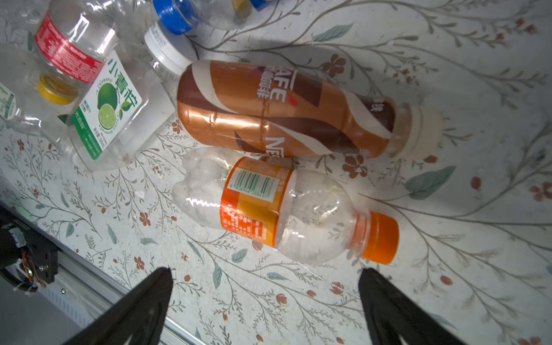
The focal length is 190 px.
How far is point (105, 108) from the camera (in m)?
0.184
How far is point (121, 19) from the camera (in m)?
0.171
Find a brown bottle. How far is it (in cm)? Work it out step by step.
Location: (257, 109)
Endpoints: (177, 97), (441, 134)
Apparent span = √((441 − 177)² + (134 − 97)²) = 267 px
Actual span ≈ 16.1 cm
Depth = focal length × actual span ÷ apparent span = 190 × 16.1 ÷ 267 = 11.5 cm
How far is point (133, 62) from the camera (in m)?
0.162
